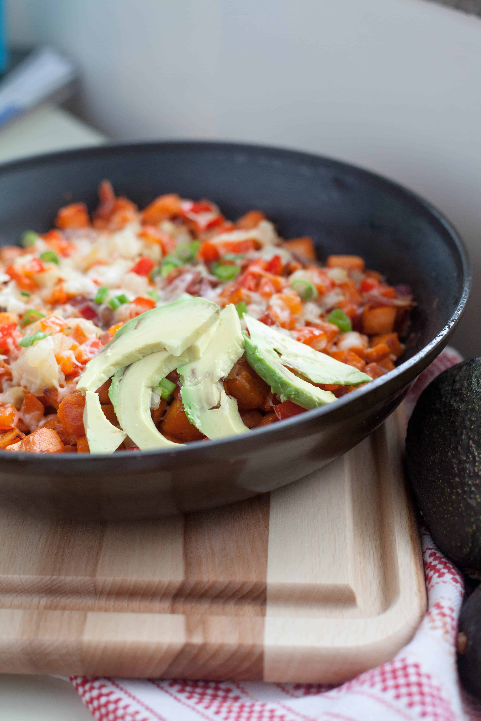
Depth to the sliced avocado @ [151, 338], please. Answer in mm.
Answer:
Approx. 499 millimeters
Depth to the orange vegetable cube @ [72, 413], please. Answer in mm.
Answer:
Approx. 507 millimeters
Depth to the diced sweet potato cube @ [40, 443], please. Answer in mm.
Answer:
Approx. 501 millimeters
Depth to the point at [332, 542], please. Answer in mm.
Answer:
Approx. 500 millimeters
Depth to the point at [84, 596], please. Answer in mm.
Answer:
Approx. 487 millimeters
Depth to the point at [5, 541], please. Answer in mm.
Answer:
Approx. 504 millimeters
